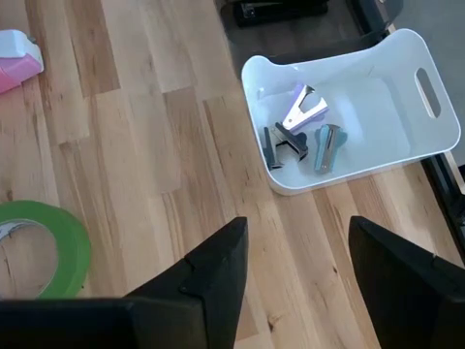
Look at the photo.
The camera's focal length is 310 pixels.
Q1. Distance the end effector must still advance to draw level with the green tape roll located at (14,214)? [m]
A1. ~0.177 metres.

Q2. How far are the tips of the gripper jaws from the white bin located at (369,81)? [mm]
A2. ~332 millimetres.

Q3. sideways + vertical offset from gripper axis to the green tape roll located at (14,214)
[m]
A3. Left by 0.267 metres, down by 0.089 metres.

